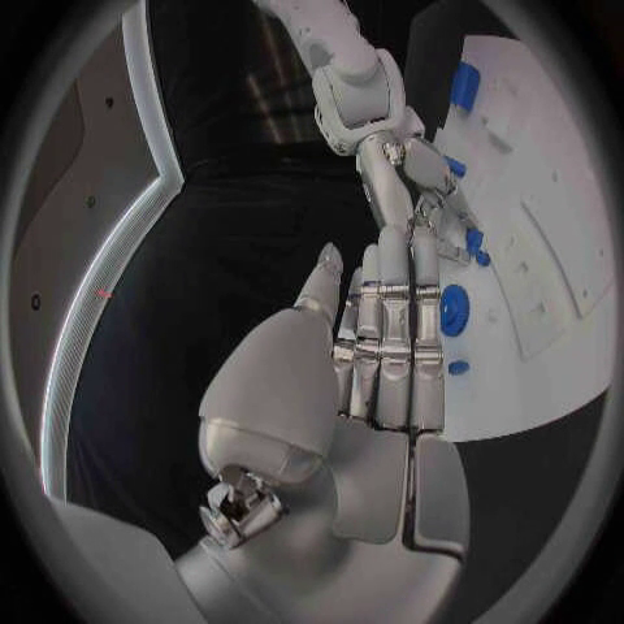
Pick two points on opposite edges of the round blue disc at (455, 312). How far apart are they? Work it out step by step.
Real span ≈ 6.0 cm
Endpoints: (455, 285), (455, 336)
Apparent span = 336 - 285 = 51 px
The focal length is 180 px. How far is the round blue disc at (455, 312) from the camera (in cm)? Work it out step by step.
Depth = focal length · real span / apparent span = 180 · 6.0 / 51 = 21.2 cm
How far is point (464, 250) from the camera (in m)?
0.189
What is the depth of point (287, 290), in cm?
83.6
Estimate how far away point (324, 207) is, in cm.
110.2
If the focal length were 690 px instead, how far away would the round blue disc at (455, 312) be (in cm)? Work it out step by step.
Depth = focal length · real span / apparent span = 690 · 6.0 / 51 = 81.2 cm
